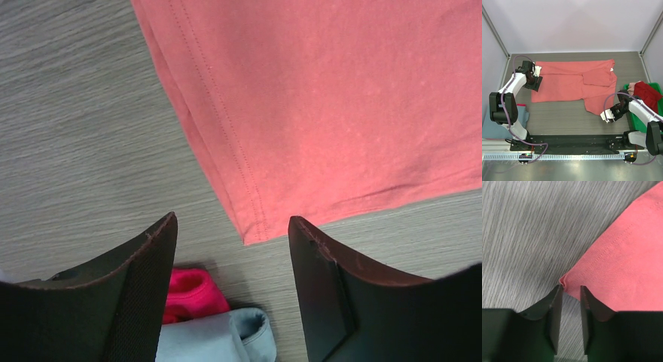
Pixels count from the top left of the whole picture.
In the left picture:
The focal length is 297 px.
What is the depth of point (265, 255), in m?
0.25
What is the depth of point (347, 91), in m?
0.18
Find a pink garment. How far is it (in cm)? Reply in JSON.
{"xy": [188, 291], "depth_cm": 24.9}
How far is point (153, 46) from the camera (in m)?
0.17
